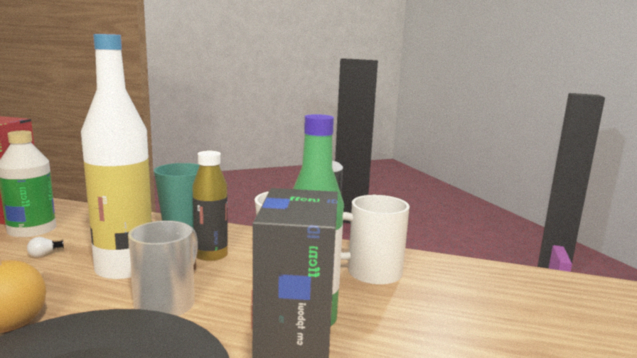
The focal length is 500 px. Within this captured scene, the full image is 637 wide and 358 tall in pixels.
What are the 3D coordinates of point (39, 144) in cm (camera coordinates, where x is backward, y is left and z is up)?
(-213.7, 118.8, 14.7)

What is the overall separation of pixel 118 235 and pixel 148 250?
117mm

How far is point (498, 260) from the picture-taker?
2.715 meters

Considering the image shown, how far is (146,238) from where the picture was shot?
589 mm

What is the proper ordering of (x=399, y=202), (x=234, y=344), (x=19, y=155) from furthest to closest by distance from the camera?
1. (x=19, y=155)
2. (x=399, y=202)
3. (x=234, y=344)

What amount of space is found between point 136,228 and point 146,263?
53 mm

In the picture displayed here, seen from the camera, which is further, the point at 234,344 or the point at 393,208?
the point at 393,208

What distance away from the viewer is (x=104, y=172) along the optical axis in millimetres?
603

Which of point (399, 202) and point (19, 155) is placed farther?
point (19, 155)

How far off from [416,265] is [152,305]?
36.2 cm

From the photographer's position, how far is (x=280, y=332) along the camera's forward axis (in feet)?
1.331

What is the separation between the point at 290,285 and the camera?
1.290 ft

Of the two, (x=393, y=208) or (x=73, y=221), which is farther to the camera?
(x=73, y=221)

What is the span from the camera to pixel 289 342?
0.408 metres

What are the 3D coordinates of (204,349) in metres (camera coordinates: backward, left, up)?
(-0.489, 0.111, -0.167)

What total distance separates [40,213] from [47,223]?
0.021 metres

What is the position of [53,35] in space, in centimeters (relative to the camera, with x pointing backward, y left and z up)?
(-197.8, 104.4, 56.5)

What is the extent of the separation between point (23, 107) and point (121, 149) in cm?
183.1

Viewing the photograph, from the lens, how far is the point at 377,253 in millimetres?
646

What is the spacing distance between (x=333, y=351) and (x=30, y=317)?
31.6cm

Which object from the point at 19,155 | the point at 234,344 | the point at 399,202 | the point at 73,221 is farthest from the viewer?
the point at 73,221

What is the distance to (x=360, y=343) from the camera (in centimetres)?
53.1

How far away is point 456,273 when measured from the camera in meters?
0.697
